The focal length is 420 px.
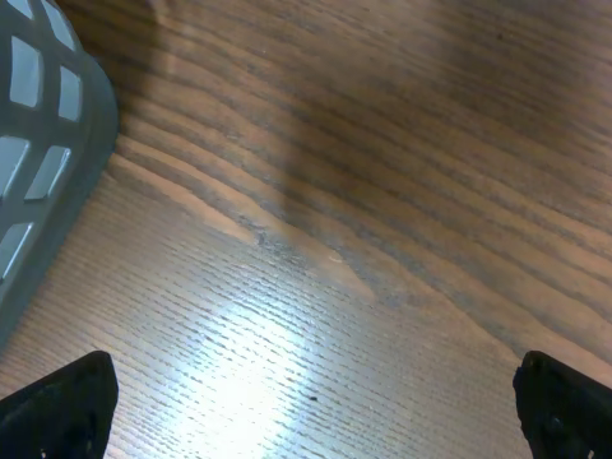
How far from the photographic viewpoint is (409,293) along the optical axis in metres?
0.191

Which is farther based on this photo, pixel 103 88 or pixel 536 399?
pixel 103 88

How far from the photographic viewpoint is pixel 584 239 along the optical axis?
181mm

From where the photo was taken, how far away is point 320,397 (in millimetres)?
199

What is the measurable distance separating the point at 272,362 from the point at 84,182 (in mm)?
122

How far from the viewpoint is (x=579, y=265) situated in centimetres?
18.2

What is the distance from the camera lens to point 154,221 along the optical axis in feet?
0.671

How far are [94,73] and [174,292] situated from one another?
105 millimetres

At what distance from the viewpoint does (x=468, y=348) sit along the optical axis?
0.621 feet

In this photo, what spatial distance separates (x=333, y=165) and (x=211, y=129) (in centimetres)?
6.1

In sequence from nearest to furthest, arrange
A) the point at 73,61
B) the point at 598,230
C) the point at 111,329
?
the point at 73,61 → the point at 598,230 → the point at 111,329

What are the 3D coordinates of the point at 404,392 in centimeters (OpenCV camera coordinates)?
(4.7, 7.7, 19.4)

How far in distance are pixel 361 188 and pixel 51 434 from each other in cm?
14.8

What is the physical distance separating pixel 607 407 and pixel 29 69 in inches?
6.59

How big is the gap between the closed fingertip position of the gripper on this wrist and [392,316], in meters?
0.106

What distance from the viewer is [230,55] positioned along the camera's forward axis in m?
0.196

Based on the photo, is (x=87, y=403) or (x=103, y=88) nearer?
(x=87, y=403)

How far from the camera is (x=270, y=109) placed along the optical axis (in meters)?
0.195

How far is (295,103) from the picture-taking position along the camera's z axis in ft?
0.635

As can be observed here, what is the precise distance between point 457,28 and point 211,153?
0.414 feet

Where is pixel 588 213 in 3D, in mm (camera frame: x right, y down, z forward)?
(125, -7, 180)

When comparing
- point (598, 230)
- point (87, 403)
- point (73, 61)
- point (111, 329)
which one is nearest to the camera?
point (87, 403)

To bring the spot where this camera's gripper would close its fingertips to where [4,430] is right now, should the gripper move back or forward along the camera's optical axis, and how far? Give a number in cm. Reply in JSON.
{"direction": "back", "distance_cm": 3.2}

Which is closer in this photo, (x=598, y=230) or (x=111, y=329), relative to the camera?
(x=598, y=230)

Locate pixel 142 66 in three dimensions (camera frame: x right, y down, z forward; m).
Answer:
(-0.080, -0.079, 0.202)

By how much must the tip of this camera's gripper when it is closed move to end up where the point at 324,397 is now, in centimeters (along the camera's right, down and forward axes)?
(0.8, 4.7, 10.3)

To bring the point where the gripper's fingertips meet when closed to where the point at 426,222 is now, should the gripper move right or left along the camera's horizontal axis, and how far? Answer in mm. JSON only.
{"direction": "right", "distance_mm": 55}
